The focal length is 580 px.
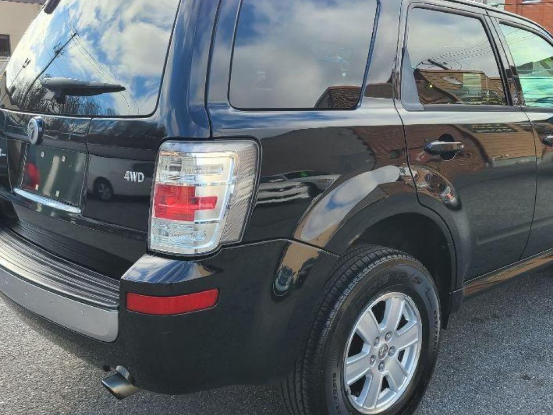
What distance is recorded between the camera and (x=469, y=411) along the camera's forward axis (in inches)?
100

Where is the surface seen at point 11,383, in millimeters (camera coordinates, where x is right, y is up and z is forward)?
(-1252, -832, 2852)

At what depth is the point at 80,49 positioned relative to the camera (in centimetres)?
226

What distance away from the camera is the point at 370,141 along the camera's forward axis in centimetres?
217

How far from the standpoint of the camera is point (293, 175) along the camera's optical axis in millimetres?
1929

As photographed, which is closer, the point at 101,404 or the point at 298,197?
the point at 298,197

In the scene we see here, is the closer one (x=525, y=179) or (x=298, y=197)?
(x=298, y=197)

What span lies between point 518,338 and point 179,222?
2346mm

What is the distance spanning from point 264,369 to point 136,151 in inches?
33.5

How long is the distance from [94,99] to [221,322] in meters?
0.91

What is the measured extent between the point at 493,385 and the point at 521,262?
754 millimetres

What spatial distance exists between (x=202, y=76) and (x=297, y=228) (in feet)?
1.91

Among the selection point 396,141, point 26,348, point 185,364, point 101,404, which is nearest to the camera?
point 185,364

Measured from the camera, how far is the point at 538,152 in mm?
3026

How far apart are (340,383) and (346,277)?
1.32 ft

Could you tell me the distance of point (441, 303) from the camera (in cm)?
269

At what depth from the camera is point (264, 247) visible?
6.14 ft

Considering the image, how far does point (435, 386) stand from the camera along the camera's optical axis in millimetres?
2769

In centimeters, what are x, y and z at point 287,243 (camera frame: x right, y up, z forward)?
(4, -12, 192)

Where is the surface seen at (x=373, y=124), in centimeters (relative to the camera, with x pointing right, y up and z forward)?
(38, 32, 220)

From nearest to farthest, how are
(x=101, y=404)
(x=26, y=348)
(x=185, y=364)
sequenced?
(x=185, y=364)
(x=101, y=404)
(x=26, y=348)

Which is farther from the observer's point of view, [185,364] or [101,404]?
[101,404]

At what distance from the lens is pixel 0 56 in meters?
35.2
